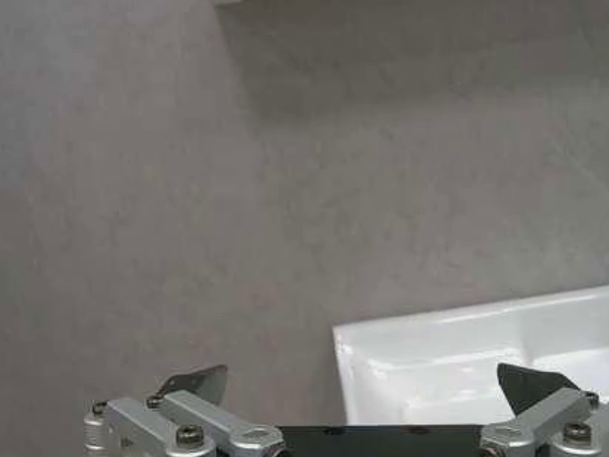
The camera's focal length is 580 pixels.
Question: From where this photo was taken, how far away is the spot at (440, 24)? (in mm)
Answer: 601 millimeters

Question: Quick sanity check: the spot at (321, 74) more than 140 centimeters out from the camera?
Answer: no

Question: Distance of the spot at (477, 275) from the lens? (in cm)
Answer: 66.3 centimeters

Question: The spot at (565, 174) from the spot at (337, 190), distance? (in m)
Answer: 0.258 meters

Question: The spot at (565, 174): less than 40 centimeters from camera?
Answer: no

